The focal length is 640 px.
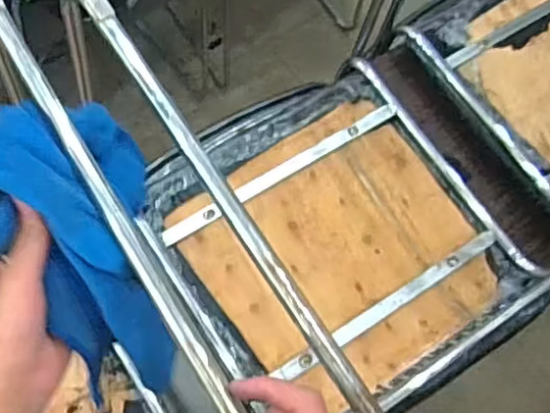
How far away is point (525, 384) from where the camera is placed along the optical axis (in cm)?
164.4

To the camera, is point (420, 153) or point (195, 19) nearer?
point (420, 153)

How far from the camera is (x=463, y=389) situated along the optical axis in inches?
63.33

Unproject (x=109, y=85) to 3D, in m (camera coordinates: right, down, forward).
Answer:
(-0.466, -0.340, 1.757)

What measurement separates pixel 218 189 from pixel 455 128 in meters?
0.678

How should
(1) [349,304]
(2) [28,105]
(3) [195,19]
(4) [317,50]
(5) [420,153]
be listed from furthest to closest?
(4) [317,50] → (3) [195,19] → (5) [420,153] → (1) [349,304] → (2) [28,105]

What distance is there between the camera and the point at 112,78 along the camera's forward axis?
176.6 cm

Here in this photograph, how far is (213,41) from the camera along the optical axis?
1.927 m

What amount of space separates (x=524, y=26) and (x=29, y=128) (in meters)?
0.909

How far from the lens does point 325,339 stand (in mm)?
415

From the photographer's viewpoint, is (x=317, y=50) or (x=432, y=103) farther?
(x=317, y=50)

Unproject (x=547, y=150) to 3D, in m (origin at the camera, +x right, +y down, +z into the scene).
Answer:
(0.401, -0.084, 1.010)

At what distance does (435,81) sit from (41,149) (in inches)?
29.67

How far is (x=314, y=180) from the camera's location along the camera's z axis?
900 mm

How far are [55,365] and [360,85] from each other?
26.77 inches

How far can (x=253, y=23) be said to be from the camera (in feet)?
6.594

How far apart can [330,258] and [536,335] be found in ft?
3.402

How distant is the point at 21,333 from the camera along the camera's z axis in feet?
1.302

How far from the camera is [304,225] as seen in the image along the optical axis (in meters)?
0.867

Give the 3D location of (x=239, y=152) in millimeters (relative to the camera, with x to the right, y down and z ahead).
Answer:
(-50, -75, 890)

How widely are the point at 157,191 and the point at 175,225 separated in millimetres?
52

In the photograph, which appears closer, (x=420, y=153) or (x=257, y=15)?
(x=420, y=153)

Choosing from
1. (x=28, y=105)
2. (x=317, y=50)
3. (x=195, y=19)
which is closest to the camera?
(x=28, y=105)
